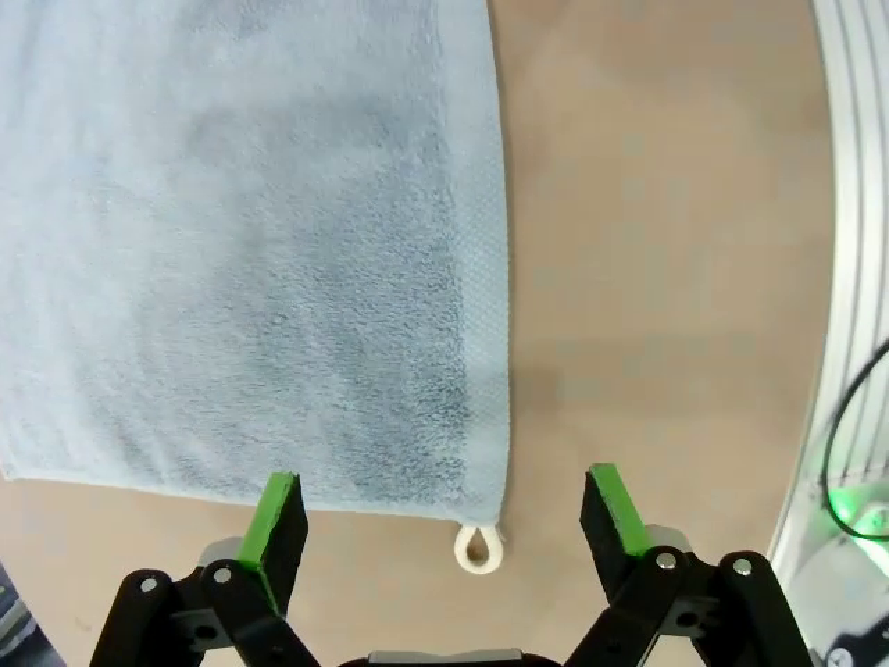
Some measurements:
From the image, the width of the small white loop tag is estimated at 0.9 inches.
